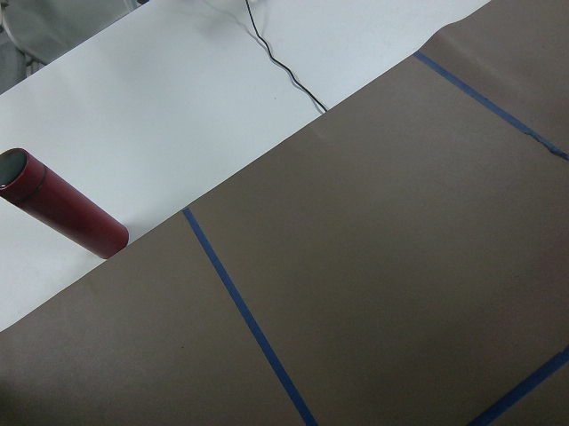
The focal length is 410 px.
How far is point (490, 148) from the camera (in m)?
0.501
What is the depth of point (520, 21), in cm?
58.2
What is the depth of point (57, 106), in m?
0.917
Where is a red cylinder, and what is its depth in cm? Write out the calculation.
Location: (62, 203)
Endpoints: (45, 223), (73, 186)
Apparent size = √((73 - 45)² + (223 - 186)²) = 46 px
Actual size ≈ 6.6 cm
Depth = focal length × actual size / apparent size = 410 × 6.6 / 46 = 58.8 cm
